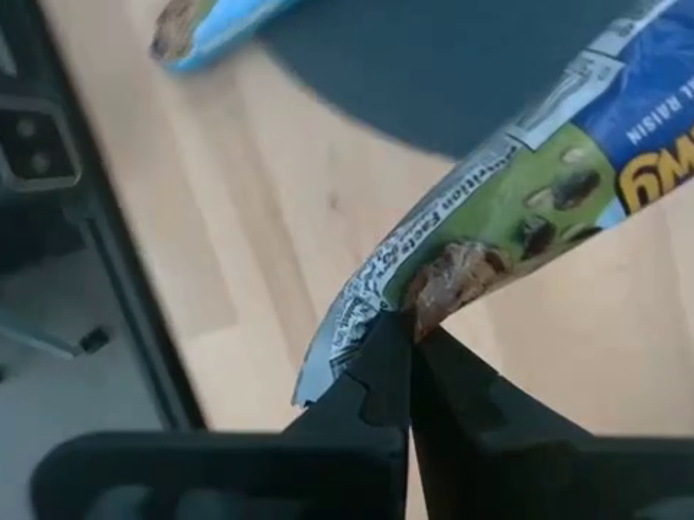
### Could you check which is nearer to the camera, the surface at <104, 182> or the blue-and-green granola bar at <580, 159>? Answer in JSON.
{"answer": "blue-and-green granola bar at <580, 159>"}

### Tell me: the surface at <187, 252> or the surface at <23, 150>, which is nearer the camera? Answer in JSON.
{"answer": "surface at <23, 150>"}

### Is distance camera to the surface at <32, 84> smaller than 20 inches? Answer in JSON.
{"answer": true}

